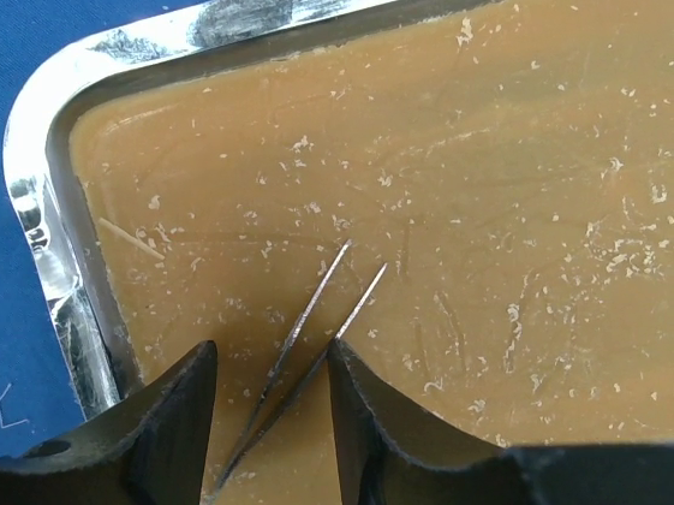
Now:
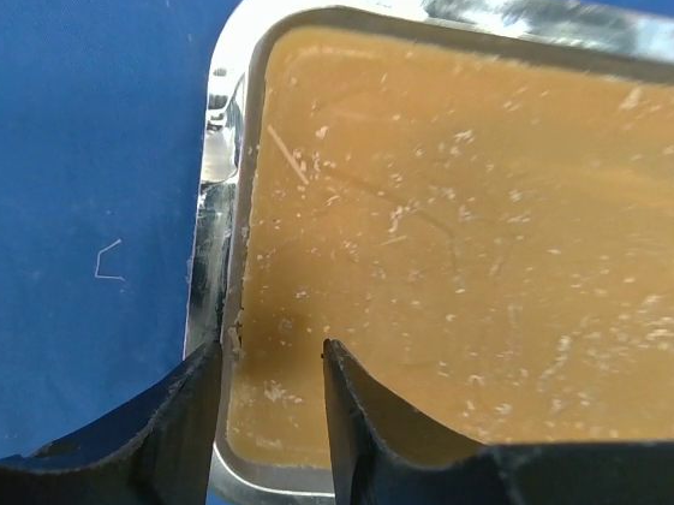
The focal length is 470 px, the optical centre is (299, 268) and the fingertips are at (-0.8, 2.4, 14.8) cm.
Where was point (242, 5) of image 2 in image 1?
[11, 118]
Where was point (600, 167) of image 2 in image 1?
[466, 114]
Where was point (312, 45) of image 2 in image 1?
[108, 122]
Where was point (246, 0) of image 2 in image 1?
[14, 111]
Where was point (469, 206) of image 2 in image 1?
[341, 212]
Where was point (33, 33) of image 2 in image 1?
out of view
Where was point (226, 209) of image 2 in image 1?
[85, 319]
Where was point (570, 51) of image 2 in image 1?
[366, 13]
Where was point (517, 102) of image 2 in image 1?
[343, 87]
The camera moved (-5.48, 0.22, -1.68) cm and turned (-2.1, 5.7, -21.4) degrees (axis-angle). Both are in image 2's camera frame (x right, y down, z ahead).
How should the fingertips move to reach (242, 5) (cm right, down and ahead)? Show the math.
Same point in image 1: (11, 118)
Lens distortion: small
Without the rotation = (11, 118) rotated by (2.1, -5.7, 21.4) degrees = (24, -23)
Shift in x = 24 - 242 = -218 px
Pixels from centre = 24 - 299 = -275 px
Depth = (focal length * move right - pixels from centre * move ahead) / shift = (470 * (-5.48) - (-275) * (-1.68)) / (-218) = (-2575.6 - 462) / (-218) = -3037.6 / (-218) = 13.9 cm
Right of the camera = (x - centre x) * depth / focal length = (242 - 299) * 13.9 / 470 = -1.7 cm
Down from the camera = (y - centre y) * depth / focal length = (5 - 268) * 13.9 / 470 = -7.8 cm
Offset = (right, down, depth) - fingertips = (-1.7, -7.8, 13.9) - (-0.8, 2.4, 14.8) = (-0.9, -10.2, -0.9) cm
Is that point where the fingertips would close? no
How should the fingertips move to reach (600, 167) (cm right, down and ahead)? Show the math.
Same point in image 1: (466, 114)
Lens distortion: small
Without the rotation = (466, 114) rotated by (2.1, -5.7, 21.4) degrees = (463, 163)
Shift in x = 463 - 600 = -137 px
Pixels from centre = 463 - 299 = 164 px
Depth = (focal length * move right - pixels from centre * move ahead) / shift = (470 * (-5.48) - 164 * (-1.68)) / (-137) = (-2575.6 - (-275.52)) / (-137) = -2300.08 / (-137) = 16.8 cm
Right of the camera = (x - centre x) * depth / focal length = (600 - 299) * 16.8 / 470 = 10.8 cm
Down from the camera = (y - centre y) * depth / focal length = (167 - 268) * 16.8 / 470 = -3.6 cm
Offset = (right, down, depth) - fingertips = (10.8, -3.6, 16.8) - (-0.8, 2.4, 14.8) = (11.6, -6.0, 2.0) cm
Is that point where the fingertips would close? no
